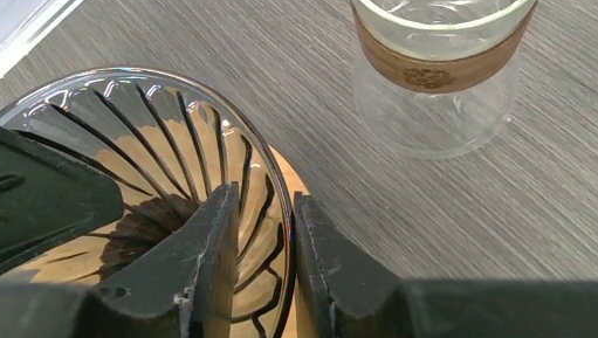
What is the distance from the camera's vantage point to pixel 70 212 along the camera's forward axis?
15.7 cm

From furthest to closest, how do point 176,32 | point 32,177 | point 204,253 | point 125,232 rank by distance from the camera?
point 176,32 → point 125,232 → point 32,177 → point 204,253

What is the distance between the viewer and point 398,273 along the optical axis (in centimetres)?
27.6

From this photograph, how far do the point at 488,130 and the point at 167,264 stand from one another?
0.781 feet

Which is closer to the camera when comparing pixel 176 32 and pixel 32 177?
pixel 32 177

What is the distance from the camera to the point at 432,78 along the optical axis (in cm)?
20.5

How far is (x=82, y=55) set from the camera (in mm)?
357

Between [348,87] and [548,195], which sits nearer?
[548,195]

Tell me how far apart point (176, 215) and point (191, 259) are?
102 millimetres

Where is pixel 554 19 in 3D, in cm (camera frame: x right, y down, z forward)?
(14.7, -8.7, 29.3)

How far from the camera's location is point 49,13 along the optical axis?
1.221 ft

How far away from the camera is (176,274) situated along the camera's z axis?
8.3 cm

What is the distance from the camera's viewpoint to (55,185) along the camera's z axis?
5.97 inches

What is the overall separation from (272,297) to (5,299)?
0.440 ft

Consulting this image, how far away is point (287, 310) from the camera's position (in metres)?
0.162

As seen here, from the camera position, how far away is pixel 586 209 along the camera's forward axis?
0.871 feet

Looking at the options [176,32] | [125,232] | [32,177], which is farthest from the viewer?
[176,32]

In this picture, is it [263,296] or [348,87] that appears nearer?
[263,296]

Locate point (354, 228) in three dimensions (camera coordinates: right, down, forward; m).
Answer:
(0.030, 0.033, 0.287)

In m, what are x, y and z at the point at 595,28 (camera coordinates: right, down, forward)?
(0.166, -0.079, 0.287)

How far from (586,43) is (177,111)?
0.241 metres

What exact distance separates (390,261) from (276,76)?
0.132 metres

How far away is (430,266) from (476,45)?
13.2 cm
